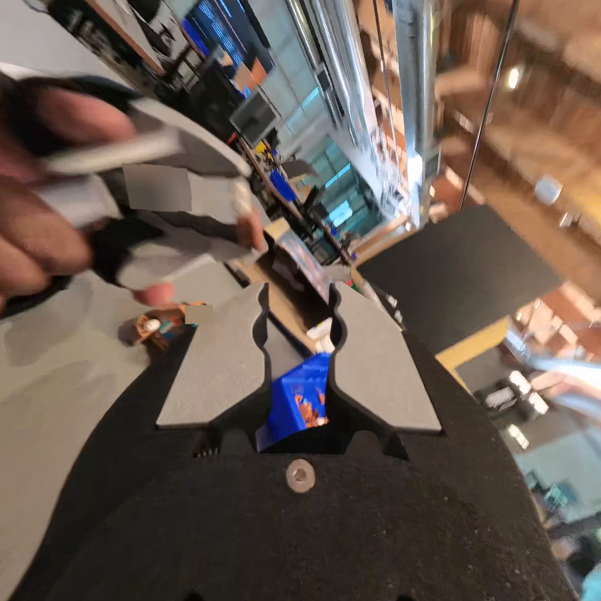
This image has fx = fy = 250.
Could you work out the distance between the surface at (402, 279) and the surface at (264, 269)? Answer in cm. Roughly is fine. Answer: 35 centimetres
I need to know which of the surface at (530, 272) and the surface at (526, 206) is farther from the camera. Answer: the surface at (526, 206)
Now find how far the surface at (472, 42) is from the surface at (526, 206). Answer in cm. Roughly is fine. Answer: 227 centimetres
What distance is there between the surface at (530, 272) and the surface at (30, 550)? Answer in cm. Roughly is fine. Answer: 87 centimetres
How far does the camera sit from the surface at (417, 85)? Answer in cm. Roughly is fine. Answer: 291 centimetres
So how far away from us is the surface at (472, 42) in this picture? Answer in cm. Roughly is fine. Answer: 295 centimetres
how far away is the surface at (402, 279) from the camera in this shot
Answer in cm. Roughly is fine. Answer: 64 centimetres
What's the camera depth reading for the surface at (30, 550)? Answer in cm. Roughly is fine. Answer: 12 centimetres
